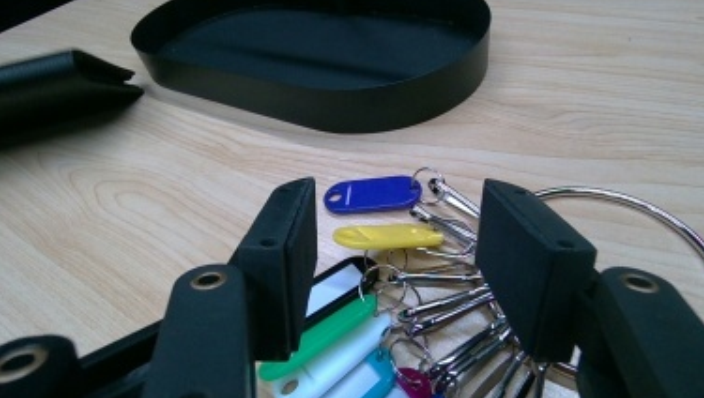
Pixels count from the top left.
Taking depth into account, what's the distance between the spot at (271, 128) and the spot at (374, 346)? Straight line: 16.0cm.
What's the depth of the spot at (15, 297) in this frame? It's about 19.5cm away.
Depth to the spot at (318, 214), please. Looks like 19.8cm.
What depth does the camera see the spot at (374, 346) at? Looks like 13.9cm.
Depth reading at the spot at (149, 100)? Around 30.8cm.
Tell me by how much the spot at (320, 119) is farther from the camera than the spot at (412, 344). Looks like 9.7cm.
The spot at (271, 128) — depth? Estimated at 25.5cm.
